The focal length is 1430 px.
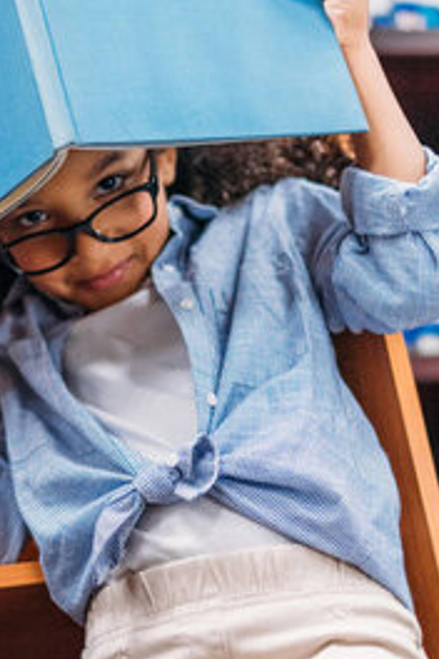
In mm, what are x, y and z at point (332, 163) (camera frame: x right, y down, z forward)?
(105, -153, 1354)

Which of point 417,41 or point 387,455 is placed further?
point 417,41

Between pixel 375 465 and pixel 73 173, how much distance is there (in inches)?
13.3

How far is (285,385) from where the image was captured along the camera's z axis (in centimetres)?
116

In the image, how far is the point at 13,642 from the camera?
4.19 feet

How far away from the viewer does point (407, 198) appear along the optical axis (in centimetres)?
115

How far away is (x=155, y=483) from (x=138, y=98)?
0.29 metres

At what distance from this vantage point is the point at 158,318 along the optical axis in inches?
48.8

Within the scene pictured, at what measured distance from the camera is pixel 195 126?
1037mm

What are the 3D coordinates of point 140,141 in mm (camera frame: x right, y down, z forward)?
(-55, -130, 1006)

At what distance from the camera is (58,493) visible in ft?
3.80

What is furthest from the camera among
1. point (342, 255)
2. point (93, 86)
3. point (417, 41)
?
point (417, 41)

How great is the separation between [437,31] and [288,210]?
61 cm

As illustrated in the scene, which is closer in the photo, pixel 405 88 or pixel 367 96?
pixel 367 96

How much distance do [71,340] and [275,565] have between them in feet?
0.98

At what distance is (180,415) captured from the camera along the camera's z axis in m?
1.19

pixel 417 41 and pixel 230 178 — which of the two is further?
pixel 417 41

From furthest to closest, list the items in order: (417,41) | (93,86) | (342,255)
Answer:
(417,41) > (342,255) > (93,86)

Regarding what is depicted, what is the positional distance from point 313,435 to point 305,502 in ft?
0.19

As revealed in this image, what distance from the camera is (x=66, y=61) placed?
3.32ft

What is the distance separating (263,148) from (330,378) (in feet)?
0.88

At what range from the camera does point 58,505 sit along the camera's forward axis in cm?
116

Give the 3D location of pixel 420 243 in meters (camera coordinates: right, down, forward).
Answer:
(0.16, -0.07, 1.17)
